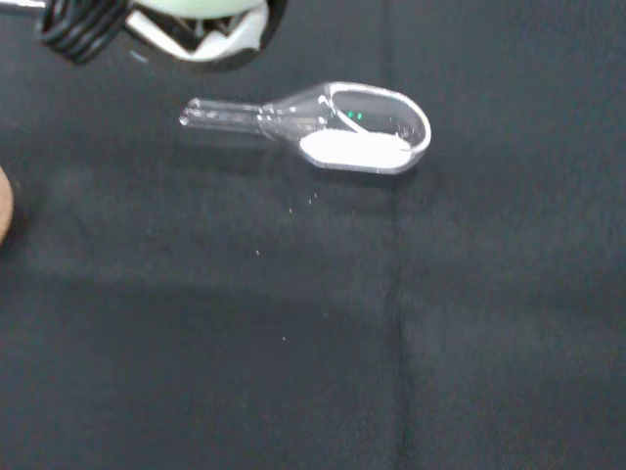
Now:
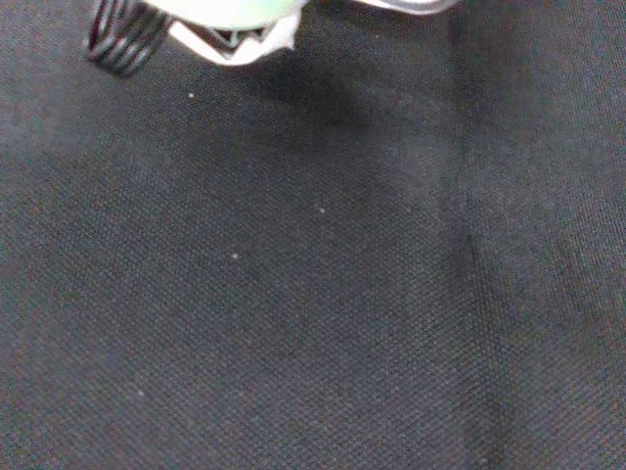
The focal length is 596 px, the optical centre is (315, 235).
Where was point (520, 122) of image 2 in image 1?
[429, 262]
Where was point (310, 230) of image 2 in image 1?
[319, 324]
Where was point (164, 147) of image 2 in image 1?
[245, 281]
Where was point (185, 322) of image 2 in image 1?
[261, 372]
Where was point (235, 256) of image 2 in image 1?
[283, 338]
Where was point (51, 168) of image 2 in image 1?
[191, 295]
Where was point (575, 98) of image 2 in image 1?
[459, 247]
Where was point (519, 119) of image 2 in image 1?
[428, 260]
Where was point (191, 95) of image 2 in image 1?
[257, 252]
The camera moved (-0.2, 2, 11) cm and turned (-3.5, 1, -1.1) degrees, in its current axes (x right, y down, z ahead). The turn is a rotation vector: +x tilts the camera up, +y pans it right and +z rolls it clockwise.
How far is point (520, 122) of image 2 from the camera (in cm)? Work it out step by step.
Same point in image 1: (429, 262)
Lens distortion: small
Without the rotation = (429, 262) rotated by (3.5, -1, 1.1) degrees = (418, 228)
Parallax in y = 228 − 122 = 106 px
Pixels from centre = 228 − 235 = -7 px
Depth = (focal length × move down − pixels from centre × move ahead) / parallax = (596 × 2 − (-7) × 11) / 106 = (1192 − (-77)) / 106 = 1269 / 106 = 12.0 cm
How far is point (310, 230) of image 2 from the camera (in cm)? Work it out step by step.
Same point in image 1: (319, 324)
Lens distortion: small
Without the rotation = (319, 324) rotated by (3.5, -1, 1.1) degrees = (307, 287)
Parallax in y = 287 − 230 = 57 px
Pixels from centre = 287 − 235 = 52 px
Depth = (focal length × move down − pixels from centre × move ahead) / parallax = (596 × 2 − 52 × 11) / 57 = (1192 − 572) / 57 = 620 / 57 = 10.9 cm
